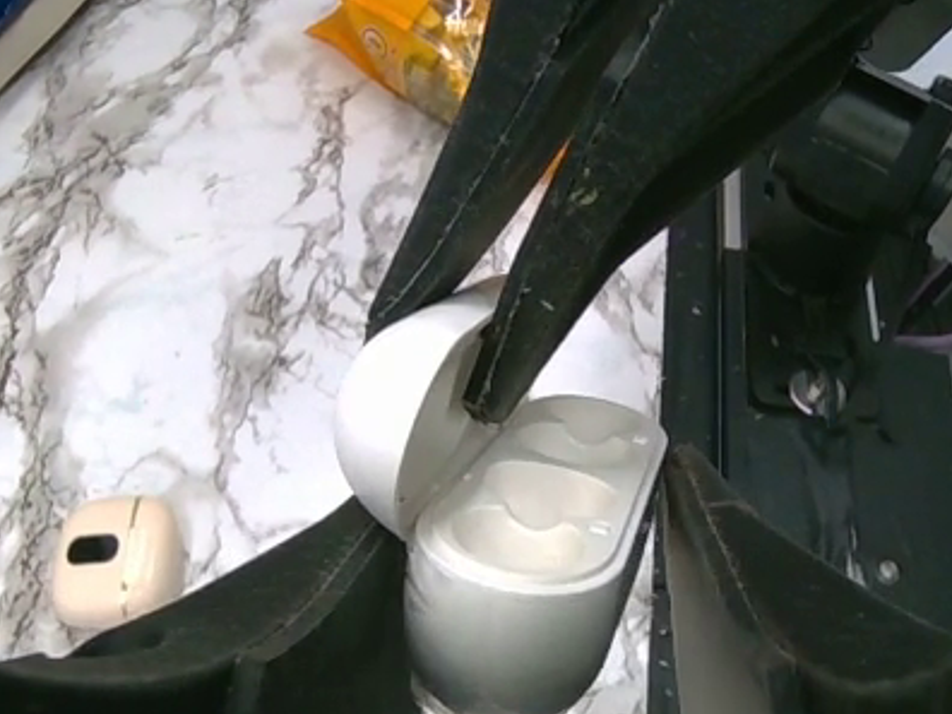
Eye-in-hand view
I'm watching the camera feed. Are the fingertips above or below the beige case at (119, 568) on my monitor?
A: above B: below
A
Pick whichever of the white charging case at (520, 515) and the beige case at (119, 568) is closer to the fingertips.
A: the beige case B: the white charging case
B
